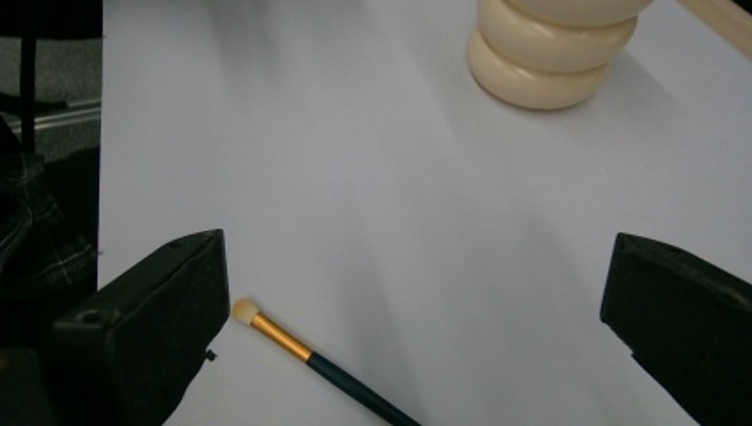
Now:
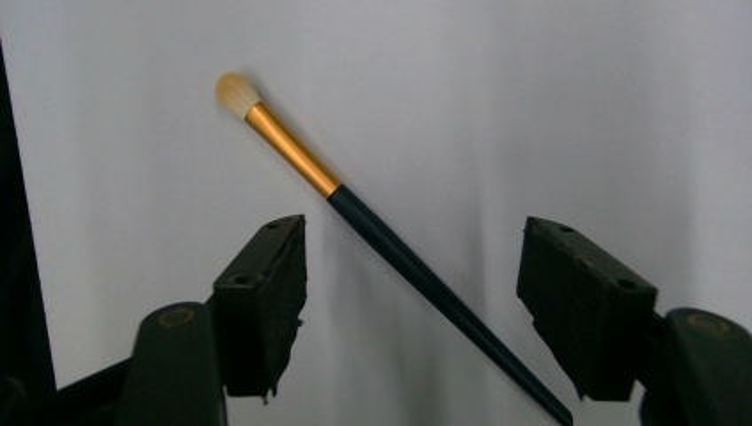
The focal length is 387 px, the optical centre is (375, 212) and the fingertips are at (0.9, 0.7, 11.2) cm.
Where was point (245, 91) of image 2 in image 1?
[249, 307]
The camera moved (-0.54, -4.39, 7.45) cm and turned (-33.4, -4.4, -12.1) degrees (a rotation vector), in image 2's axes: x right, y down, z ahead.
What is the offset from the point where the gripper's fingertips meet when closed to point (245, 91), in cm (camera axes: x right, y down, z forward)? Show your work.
Same point in image 1: (249, 307)
Lens distortion: small
With the camera's turn undone = (249, 307) rotated by (33.4, 4.4, 12.1) degrees = (284, 49)
Shift in y = 49 - 91 = -42 px
Pixels from centre = 49 - 212 = -163 px
Depth = (focal length × move down - pixels from centre × move ahead) / shift = (387 × (-4.39) - (-163) × 7.45) / (-42) = (-1698.93 - (-1214.35)) / (-42) = -484.58 / (-42) = 11.5 cm
Right of the camera = (x - centre x) × depth / focal length = (245 - 375) × 11.5 / 387 = -3.9 cm
Down from the camera = (y - centre y) × depth / focal length = (91 - 212) × 11.5 / 387 = -3.6 cm
From the fingertips = (right, down, depth) - fingertips = (-3.9, -3.6, 11.5) - (0.9, 0.7, 11.2) = (-4.8, -4.3, 0.3) cm
Is that point where the fingertips would close? no
